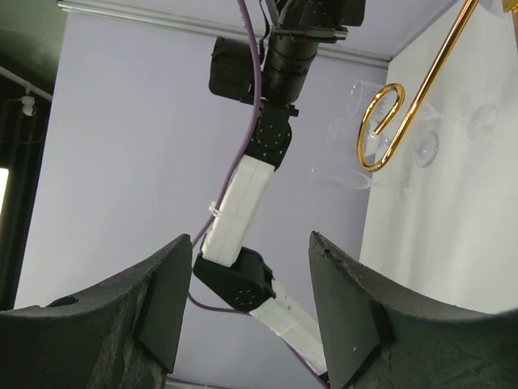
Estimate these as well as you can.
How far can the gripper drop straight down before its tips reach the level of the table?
The tips are 33.8 cm up.
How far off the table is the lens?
The camera is at 34.6 cm.
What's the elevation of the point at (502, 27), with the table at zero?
It's 0.0 cm up.
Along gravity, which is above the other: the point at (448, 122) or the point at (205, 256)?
It's the point at (205, 256).
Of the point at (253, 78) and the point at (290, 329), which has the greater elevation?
The point at (253, 78) is higher.
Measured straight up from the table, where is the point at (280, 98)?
Its height is 31.9 cm.
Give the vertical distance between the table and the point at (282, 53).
It's 32.8 cm up.
